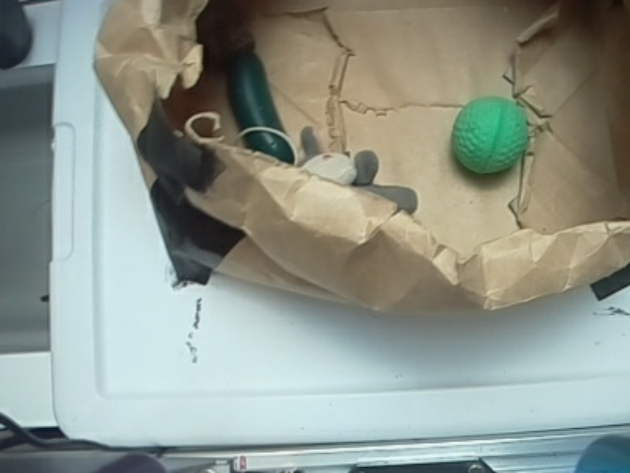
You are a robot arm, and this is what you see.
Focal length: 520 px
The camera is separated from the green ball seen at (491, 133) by 26.5cm.
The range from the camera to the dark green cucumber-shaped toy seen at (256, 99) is 29.4cm.
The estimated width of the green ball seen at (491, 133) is 4.0cm.
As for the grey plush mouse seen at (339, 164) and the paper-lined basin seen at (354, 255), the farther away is the grey plush mouse.
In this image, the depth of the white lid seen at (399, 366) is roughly 29.2cm.
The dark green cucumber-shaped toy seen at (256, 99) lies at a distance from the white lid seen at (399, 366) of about 17.4cm.
